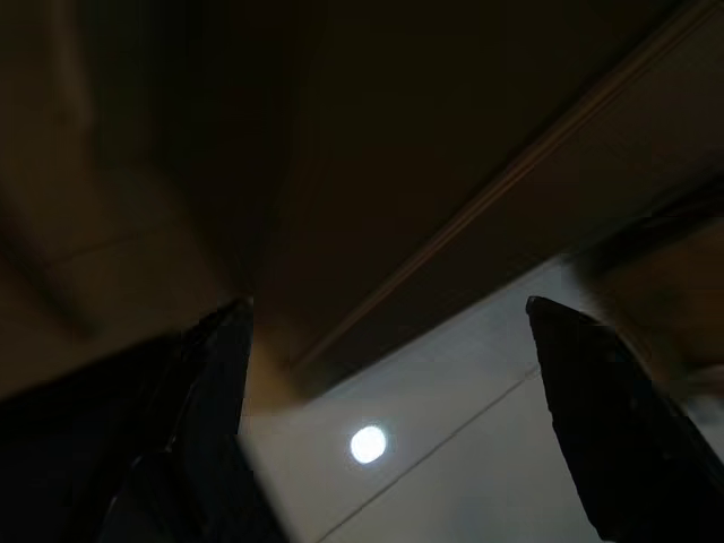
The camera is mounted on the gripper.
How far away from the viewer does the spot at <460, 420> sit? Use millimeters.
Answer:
855 millimeters
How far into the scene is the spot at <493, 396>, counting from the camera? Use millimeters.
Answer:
905 millimeters
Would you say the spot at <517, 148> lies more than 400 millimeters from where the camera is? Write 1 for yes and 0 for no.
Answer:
0
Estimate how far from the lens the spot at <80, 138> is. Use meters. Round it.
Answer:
0.81 meters
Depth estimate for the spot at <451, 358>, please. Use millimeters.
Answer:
906 millimeters
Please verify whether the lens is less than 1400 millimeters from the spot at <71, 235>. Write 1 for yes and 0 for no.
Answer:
1
